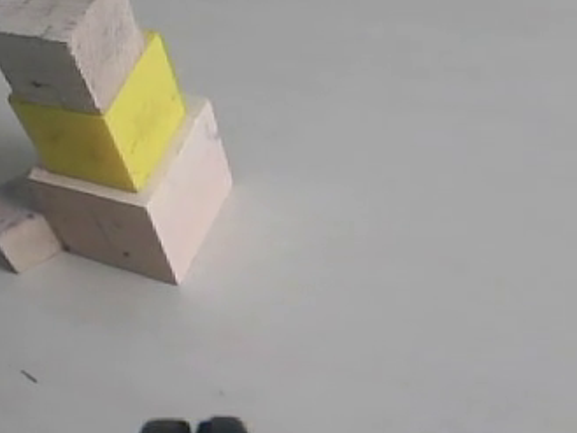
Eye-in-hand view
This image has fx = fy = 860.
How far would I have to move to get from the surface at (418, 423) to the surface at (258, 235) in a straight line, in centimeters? about 15.1 centimeters
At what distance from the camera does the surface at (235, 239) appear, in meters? about 0.534 meters
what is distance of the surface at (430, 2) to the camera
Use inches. about 25.1 inches
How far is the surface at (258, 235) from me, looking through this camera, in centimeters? about 53.3 centimeters
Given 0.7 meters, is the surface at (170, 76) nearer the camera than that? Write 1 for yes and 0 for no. 1
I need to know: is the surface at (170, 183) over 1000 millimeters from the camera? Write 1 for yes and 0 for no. 0
